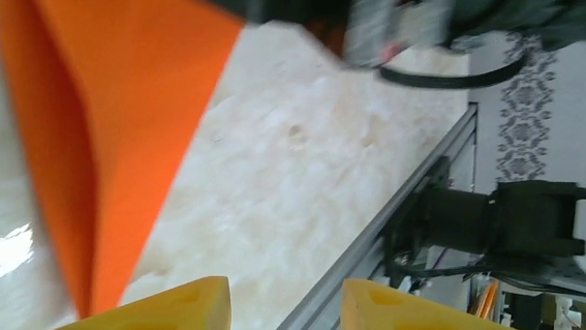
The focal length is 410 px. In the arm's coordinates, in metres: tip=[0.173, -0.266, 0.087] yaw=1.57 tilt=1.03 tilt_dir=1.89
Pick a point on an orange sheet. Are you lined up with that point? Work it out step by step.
Orange sheet: at (115, 56)
Going straight down, the gripper lands at: (96, 230)
Error right in the picture ≈ 0.012 m
Error up in the picture ≈ 0.056 m
Picture right, in the arm's axes = (cos(yaw), sin(yaw)) = (cos(1.57), sin(1.57)) = (0.001, 1.000)
Picture up, in the arm's axes = (-sin(yaw), cos(yaw)) = (-1.000, 0.001)
Move = error right · picture right + error up · picture up = 0.012 · (0.001, 1.000) + 0.056 · (-1.000, 0.001) = (-0.056, 0.012) m
Target = tip + move = (0.173, -0.266) + (-0.056, 0.012) = (0.117, -0.254) m
Distance to move = √((-0.056)² + 0.012²) = 0.057 m
Lined up (within 0.02 m)? 0.057 ≥ 0.02, so no
